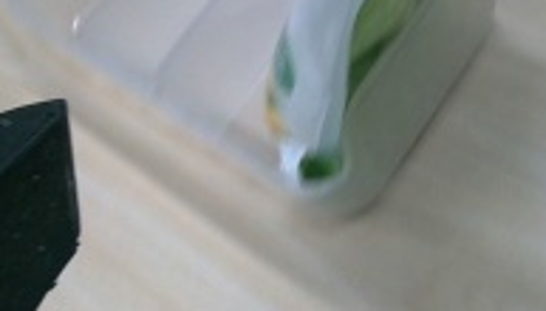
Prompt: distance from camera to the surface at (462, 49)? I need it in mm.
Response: The depth of the surface at (462, 49) is 249mm.

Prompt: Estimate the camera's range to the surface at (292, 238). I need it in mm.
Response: The camera is separated from the surface at (292, 238) by 264mm.

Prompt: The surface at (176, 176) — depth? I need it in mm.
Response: The distance between the camera and the surface at (176, 176) comes out to 296mm.

